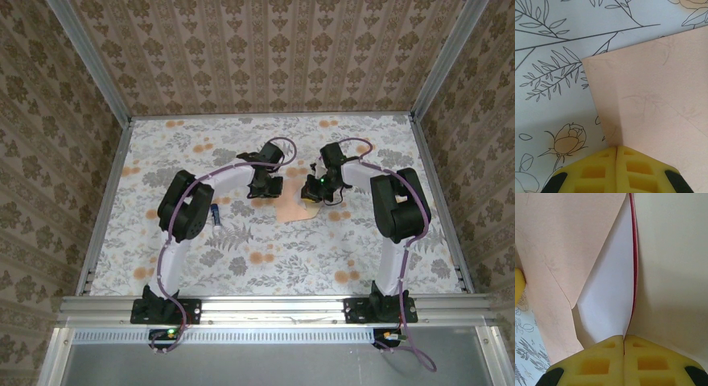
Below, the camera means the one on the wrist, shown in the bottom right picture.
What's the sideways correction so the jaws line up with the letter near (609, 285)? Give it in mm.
left by 6 mm
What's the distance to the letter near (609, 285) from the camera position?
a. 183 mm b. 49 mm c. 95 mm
c
